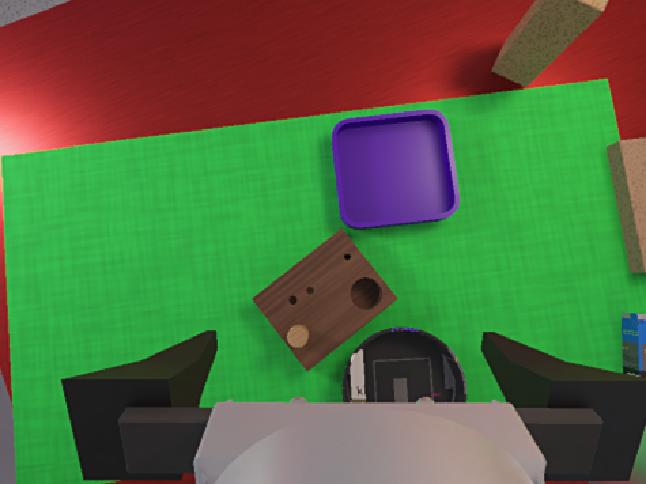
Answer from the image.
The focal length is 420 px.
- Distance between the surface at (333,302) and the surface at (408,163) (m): 0.16
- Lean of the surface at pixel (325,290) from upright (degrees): 90
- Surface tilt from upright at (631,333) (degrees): 1
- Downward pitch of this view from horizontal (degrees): 85
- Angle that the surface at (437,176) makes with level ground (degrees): 0
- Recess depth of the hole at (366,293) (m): 0.02
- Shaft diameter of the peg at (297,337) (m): 0.02
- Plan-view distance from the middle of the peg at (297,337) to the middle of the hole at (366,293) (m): 0.07
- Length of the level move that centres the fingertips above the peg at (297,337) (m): 0.05
